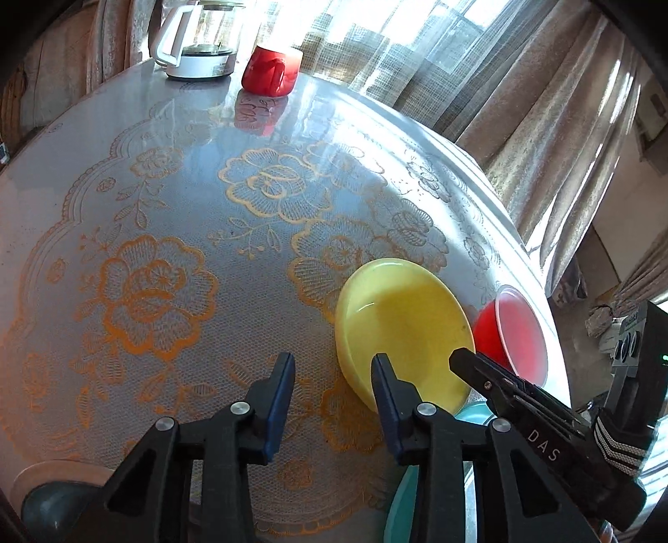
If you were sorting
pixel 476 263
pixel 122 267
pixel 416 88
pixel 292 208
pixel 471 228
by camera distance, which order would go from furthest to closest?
pixel 416 88 → pixel 471 228 → pixel 476 263 → pixel 292 208 → pixel 122 267

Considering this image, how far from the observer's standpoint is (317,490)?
0.406ft

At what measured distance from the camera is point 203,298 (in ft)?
0.50

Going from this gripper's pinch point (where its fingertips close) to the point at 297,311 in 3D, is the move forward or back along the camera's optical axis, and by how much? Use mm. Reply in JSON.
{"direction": "forward", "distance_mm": 47}

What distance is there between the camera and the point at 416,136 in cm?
48.2

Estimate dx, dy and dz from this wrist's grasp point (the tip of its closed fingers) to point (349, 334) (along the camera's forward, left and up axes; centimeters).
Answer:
(4.7, -1.3, 0.5)

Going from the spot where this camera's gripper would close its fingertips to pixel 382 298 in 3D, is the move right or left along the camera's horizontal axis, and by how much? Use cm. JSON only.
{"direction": "right", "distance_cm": 3.9}

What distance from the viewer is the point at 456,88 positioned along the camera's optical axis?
0.63 meters

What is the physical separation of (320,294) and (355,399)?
3.16 inches

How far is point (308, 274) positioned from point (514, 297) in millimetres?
221

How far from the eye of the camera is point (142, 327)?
127mm

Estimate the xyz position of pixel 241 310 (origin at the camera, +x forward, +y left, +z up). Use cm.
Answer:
(16.1, 5.9, -1.2)

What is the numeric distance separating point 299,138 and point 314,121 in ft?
0.24

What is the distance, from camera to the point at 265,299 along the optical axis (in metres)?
0.17

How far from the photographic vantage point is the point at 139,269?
0.14 meters

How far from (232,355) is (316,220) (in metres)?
0.14

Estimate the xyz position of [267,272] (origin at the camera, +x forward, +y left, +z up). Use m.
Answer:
(0.181, 0.046, 0.014)

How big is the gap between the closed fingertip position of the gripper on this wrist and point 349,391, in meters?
0.05

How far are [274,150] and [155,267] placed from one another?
7.30 inches

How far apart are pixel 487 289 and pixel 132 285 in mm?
383

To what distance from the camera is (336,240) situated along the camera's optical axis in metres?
0.22

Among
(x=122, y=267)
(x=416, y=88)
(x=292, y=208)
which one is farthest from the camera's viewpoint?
(x=416, y=88)

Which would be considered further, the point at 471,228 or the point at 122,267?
the point at 471,228

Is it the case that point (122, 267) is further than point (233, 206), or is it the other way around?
point (233, 206)

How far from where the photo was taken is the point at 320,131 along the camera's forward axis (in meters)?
0.31

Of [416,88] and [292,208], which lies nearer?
[292,208]

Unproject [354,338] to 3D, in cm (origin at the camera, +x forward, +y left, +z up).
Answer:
(17.8, -1.6, -3.3)
